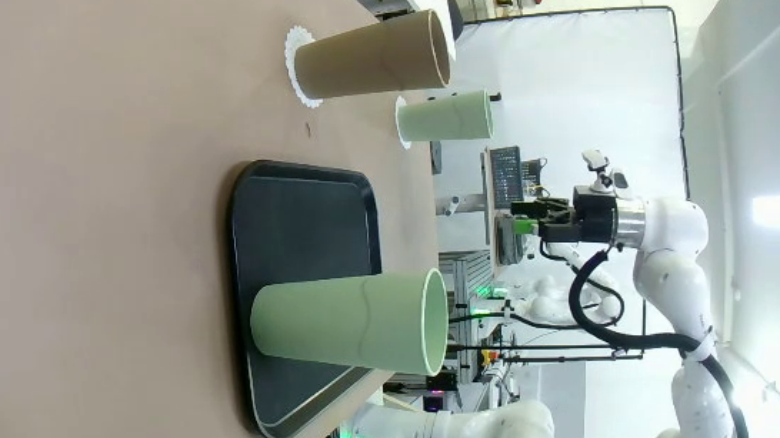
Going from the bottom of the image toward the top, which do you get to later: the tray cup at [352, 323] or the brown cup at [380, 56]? the brown cup
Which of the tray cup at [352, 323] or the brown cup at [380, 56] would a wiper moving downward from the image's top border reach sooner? the brown cup
